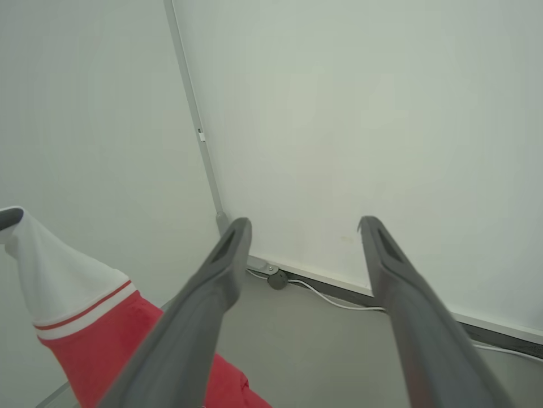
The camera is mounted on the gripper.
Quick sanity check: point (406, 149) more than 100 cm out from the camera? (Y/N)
N
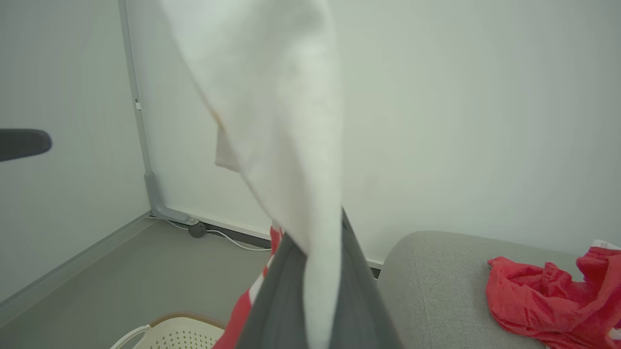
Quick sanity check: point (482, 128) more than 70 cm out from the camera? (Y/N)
N
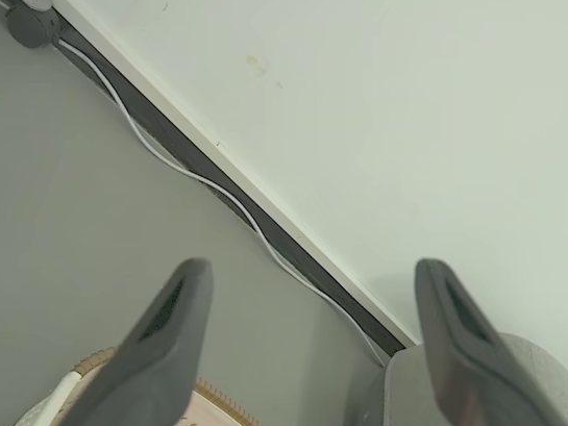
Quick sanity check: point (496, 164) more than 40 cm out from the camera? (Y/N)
Y
